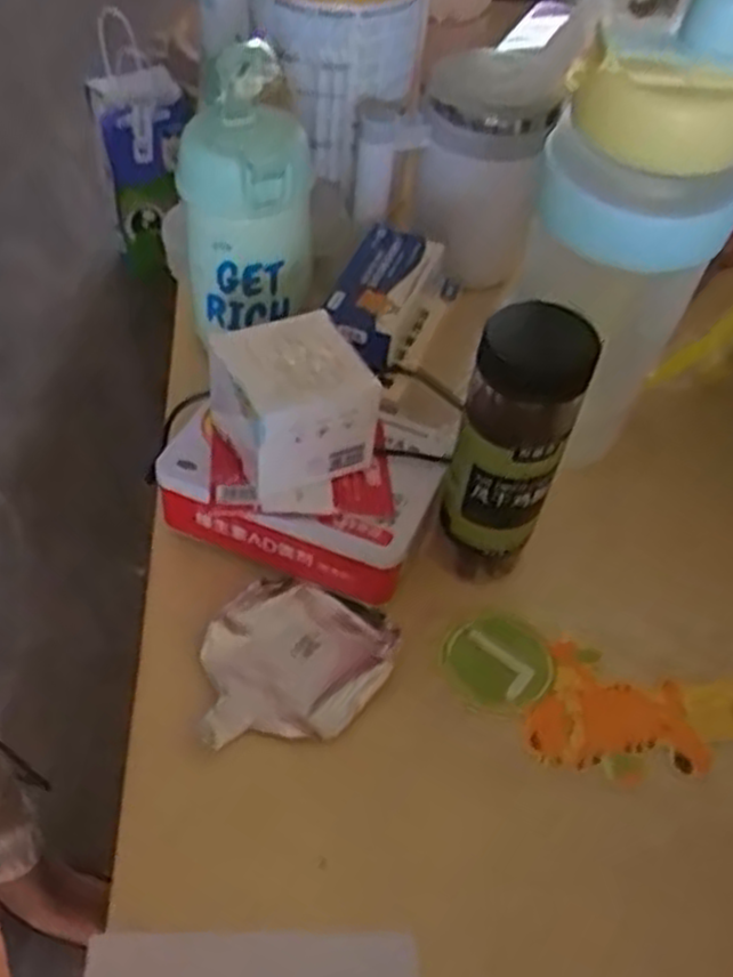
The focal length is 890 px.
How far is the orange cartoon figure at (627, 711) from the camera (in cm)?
46.2
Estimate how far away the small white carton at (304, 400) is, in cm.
46.1
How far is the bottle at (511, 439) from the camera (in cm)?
45.6
